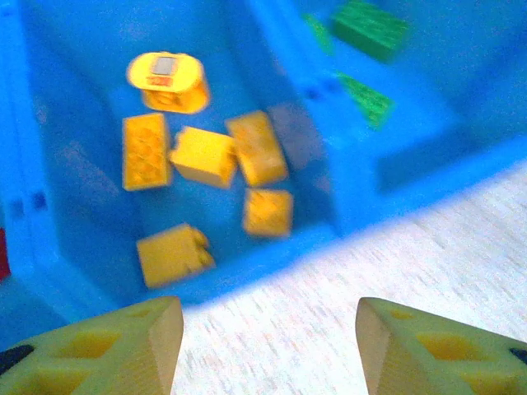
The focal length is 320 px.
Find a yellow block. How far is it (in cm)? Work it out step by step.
Location: (146, 169)
Edges: (124, 152), (167, 150)
Size in the image = √((167 - 124)² + (152 - 150)²) = 43 px
Physical size ≈ 3.5 cm
Distance from the camera = focal length · physical size / size in the image = 320 · 3.5 / 43 = 26.0 cm
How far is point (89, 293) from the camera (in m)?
0.156
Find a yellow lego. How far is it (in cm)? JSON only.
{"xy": [260, 156], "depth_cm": 24.7}
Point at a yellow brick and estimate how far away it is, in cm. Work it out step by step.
Location: (203, 156)
Edges: (174, 149), (236, 164)
Size in the image = √((236 - 174)² + (164 - 149)²) = 64 px
Physical size ≈ 5.0 cm
Distance from the camera = focal length · physical size / size in the image = 320 · 5.0 / 64 = 25.0 cm
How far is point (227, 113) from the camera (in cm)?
28.6
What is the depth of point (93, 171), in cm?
20.9
